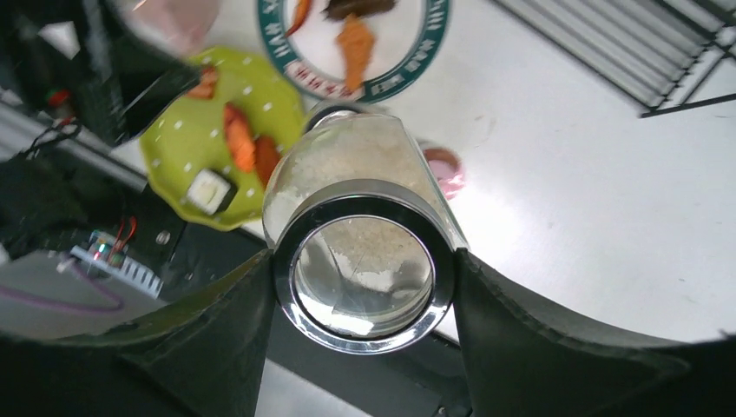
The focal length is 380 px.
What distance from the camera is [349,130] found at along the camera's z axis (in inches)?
6.97

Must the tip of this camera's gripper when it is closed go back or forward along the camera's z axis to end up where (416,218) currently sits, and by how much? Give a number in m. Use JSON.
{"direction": "back", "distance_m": 0.022}

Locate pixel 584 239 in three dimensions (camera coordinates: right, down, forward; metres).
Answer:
(0.238, 0.030, 0.411)

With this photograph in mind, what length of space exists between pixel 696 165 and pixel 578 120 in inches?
5.18

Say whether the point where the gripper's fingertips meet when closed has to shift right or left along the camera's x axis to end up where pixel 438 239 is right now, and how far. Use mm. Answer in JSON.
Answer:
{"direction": "right", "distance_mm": 26}

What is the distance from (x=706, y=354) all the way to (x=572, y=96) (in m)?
0.417

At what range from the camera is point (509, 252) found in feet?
1.379

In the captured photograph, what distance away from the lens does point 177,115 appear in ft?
1.393

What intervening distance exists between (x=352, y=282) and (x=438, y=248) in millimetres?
37

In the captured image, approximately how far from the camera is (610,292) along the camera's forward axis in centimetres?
41.6

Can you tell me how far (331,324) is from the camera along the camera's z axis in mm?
141

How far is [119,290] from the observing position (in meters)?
0.476

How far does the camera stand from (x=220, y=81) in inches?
16.35

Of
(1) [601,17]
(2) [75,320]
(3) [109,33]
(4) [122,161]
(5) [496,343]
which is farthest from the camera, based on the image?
(2) [75,320]

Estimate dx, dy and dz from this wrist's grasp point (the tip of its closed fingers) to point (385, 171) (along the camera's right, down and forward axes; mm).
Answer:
(8, -34, 4)

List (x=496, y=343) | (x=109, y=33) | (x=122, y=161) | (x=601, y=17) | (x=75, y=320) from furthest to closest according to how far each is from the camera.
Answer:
(x=75, y=320)
(x=122, y=161)
(x=601, y=17)
(x=109, y=33)
(x=496, y=343)

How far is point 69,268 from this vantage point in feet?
1.564

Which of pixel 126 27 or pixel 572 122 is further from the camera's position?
pixel 572 122

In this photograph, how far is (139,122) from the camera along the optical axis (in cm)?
22.3

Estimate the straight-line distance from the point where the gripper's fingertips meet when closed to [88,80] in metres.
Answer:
0.162

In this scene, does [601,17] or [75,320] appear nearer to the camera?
[601,17]

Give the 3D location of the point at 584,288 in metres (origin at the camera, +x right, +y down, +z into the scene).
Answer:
(0.243, 0.086, 0.418)

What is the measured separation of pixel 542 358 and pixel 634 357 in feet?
0.088

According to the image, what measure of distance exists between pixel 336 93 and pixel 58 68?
0.250 m

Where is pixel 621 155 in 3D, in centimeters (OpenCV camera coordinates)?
(26.9, -6.0, 39.6)

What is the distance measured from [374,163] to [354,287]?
0.051 metres

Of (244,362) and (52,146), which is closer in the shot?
(244,362)
